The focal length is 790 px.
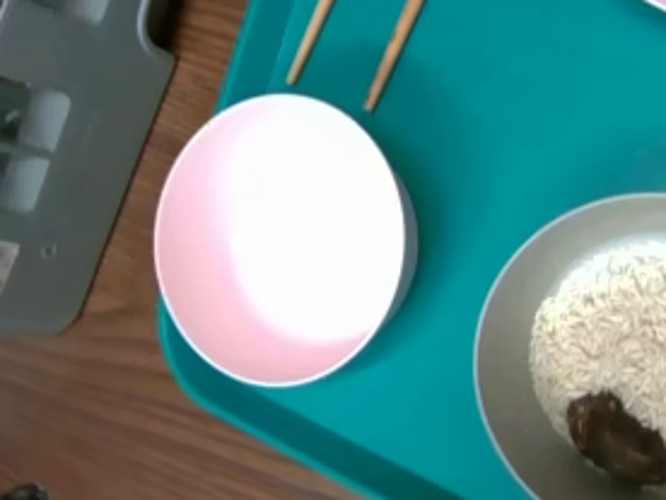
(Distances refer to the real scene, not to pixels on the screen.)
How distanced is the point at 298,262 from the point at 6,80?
14.7 centimetres

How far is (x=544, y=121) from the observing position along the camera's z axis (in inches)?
12.56

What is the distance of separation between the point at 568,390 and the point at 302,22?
206mm

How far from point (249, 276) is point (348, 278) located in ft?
0.16

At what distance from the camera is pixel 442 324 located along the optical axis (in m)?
0.34

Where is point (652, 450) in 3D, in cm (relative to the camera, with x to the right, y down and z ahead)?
(11.4, 7.1, 27.5)

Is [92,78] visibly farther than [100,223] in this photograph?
No

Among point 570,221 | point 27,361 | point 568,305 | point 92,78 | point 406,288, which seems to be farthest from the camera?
point 27,361

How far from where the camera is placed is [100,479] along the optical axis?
42.6 centimetres

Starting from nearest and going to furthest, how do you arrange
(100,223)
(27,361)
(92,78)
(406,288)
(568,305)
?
(568,305)
(406,288)
(92,78)
(100,223)
(27,361)

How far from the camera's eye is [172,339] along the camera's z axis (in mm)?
385

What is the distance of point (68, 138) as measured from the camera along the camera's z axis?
37.1cm

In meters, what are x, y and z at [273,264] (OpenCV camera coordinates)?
(-0.027, 0.007, 0.364)

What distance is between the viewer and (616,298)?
0.966 feet

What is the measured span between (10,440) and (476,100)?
32.7 cm

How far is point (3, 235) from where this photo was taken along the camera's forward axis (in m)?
0.36

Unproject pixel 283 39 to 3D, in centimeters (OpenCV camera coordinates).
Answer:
(-2.3, -10.1, 37.7)

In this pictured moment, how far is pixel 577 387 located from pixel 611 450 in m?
0.03

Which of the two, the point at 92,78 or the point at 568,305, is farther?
the point at 92,78

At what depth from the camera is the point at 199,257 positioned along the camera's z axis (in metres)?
0.36

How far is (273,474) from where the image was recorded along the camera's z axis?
0.38 metres

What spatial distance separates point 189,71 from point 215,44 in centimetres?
2.0

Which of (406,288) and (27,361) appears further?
(27,361)
